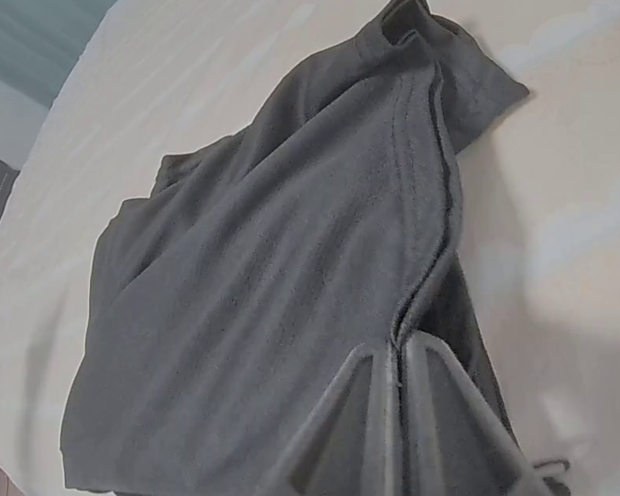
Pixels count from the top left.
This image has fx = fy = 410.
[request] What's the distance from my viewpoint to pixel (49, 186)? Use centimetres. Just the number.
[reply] 69.3
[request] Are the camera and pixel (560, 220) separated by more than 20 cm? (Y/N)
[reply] N
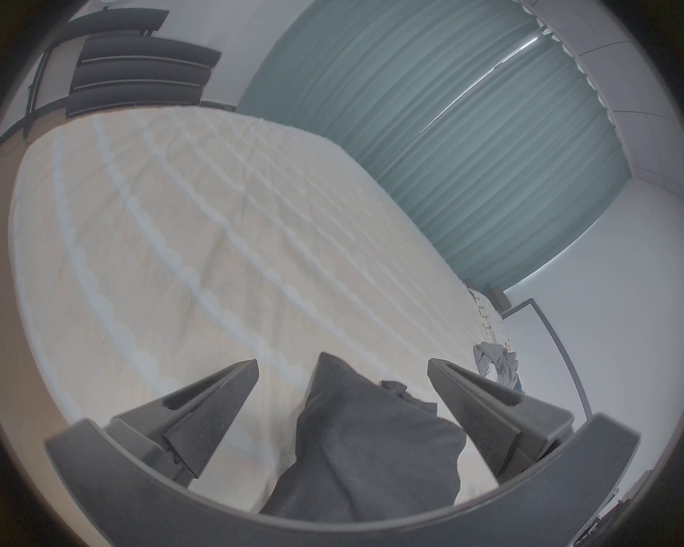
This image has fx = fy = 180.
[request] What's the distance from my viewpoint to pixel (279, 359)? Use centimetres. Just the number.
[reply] 16.0
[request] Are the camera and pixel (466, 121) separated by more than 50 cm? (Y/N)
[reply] Y
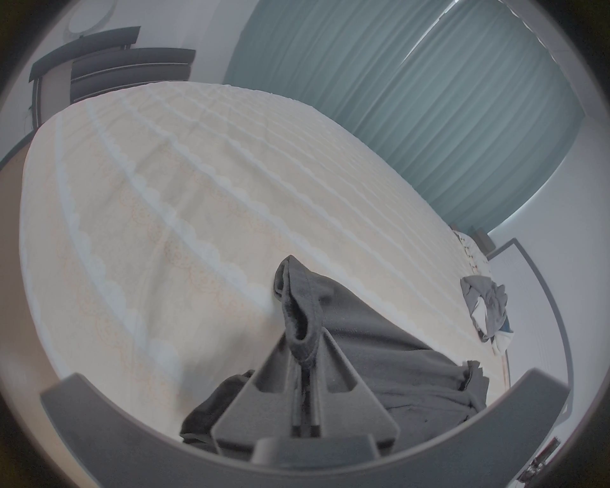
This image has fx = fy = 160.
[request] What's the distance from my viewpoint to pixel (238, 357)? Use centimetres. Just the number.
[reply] 9.2
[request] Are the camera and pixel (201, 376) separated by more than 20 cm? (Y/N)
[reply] N
